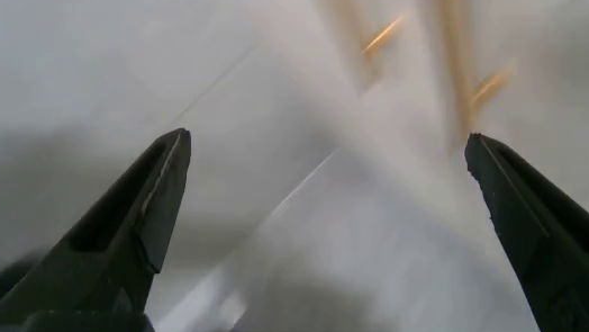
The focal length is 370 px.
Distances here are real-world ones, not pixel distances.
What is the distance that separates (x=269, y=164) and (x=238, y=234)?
0.215 metres

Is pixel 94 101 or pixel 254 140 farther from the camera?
pixel 254 140

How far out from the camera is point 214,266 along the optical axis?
958 millimetres

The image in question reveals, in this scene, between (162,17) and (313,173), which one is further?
(313,173)

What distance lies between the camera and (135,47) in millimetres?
560

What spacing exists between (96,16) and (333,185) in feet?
1.954

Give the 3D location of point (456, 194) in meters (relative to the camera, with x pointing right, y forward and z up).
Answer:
(0.190, 0.424, -0.033)

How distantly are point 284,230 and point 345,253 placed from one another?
17.2cm

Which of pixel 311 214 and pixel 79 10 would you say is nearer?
pixel 79 10

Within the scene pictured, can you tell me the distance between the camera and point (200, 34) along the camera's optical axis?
59.2 centimetres

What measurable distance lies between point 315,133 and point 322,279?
32.9 centimetres

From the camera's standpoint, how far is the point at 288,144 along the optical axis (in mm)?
841

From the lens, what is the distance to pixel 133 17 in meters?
0.532

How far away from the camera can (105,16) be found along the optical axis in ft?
1.692

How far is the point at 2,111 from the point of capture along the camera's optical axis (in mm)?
528

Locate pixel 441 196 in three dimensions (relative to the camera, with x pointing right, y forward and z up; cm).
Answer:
(18.9, 46.7, -3.9)

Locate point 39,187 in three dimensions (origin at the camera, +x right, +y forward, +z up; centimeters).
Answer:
(-41.8, 61.4, -3.5)

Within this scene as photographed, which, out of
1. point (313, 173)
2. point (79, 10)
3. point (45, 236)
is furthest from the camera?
point (313, 173)

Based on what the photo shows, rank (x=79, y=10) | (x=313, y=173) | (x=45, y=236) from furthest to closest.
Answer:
(x=313, y=173), (x=45, y=236), (x=79, y=10)

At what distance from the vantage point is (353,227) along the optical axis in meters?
0.827

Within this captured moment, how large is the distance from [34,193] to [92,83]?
8.49 inches

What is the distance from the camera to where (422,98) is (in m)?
0.300

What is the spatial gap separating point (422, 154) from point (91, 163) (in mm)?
539
